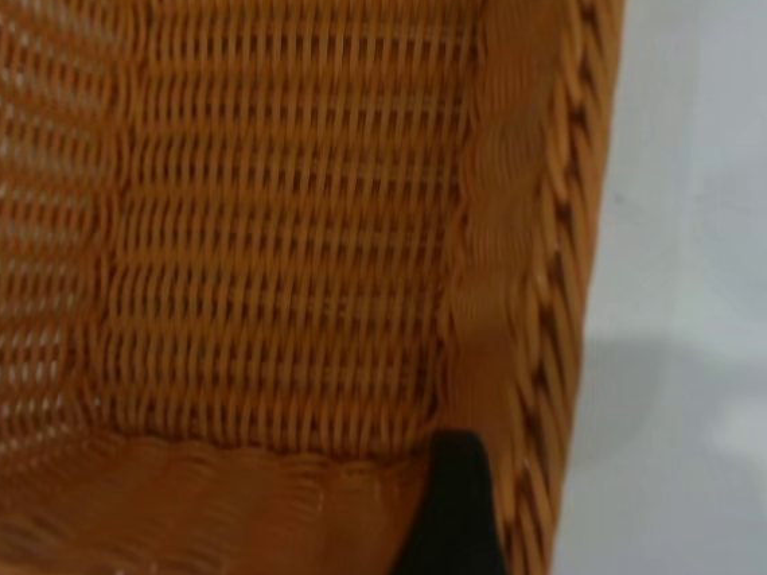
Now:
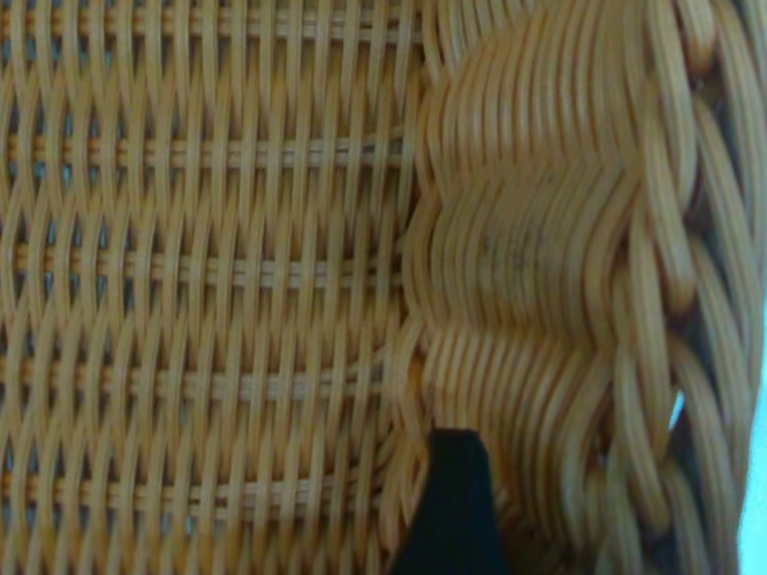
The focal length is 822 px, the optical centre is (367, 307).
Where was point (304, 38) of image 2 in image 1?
[410, 42]
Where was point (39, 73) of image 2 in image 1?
[263, 58]
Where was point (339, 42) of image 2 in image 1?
[429, 43]
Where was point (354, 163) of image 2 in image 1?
[433, 112]
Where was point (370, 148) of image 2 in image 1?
[443, 102]
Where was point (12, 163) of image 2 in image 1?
[243, 108]
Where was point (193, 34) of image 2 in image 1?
[349, 39]
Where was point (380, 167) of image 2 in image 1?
[447, 115]
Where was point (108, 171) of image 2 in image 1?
[296, 111]
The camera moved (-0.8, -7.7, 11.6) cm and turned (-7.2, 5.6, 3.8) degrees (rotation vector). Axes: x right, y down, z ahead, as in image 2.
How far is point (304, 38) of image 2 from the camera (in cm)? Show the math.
Same point in image 1: (410, 42)
Lens distortion: small
With the camera's turn undone = (410, 42) rotated by (7.2, -5.6, -3.8) degrees = (308, -77)
Disparity in y = -77 - 38 = -115 px
Pixels from centre = -77 - 307 = -384 px
Depth = (focal length × move down - pixels from centre × move ahead) / disparity = (822 × (-7.7) - (-384) × 11.6) / (-115) = (-6329.4 - (-4454.4)) / (-115) = -1875 / (-115) = 16.3 cm
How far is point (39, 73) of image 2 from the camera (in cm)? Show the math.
Same point in image 1: (263, 58)
Lens distortion: small
With the camera's turn undone = (263, 58) rotated by (7.2, -5.6, -3.8) degrees = (152, -55)
Disparity in y = -55 - 73 = -128 px
Pixels from centre = -55 - 307 = -362 px
Depth = (focal length × move down - pixels from centre × move ahead) / disparity = (822 × (-7.7) - (-362) × 11.6) / (-128) = (-6329.4 - (-4199.2)) / (-128) = -2130.2 / (-128) = 16.6 cm
